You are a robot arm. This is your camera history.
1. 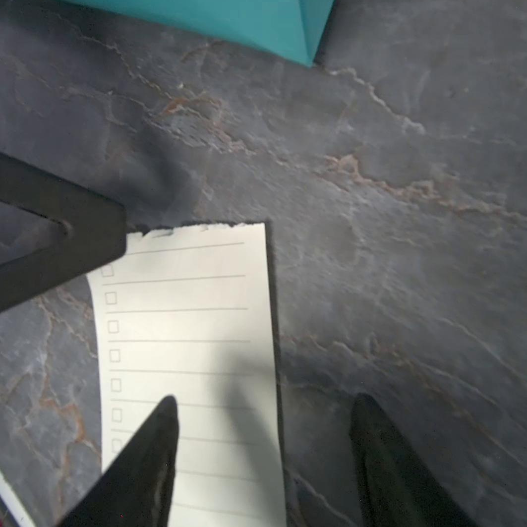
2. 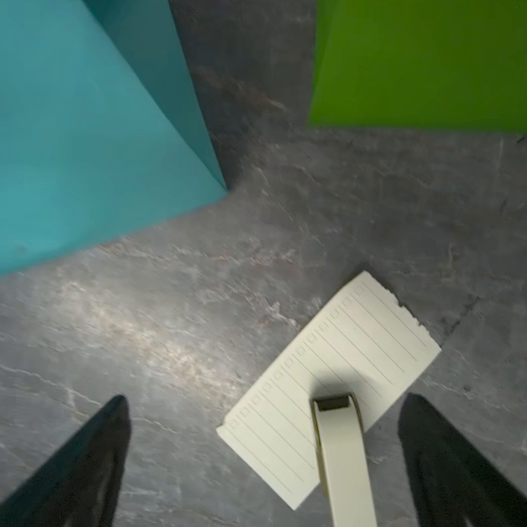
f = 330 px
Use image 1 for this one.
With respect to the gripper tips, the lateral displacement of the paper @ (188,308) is 1.1 in to the left.
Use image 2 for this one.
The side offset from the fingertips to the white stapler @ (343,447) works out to 1.7 in to the right.
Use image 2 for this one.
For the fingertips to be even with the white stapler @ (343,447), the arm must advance 2.0 in.
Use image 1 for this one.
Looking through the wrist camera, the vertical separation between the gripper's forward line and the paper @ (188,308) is 0.4 in up.
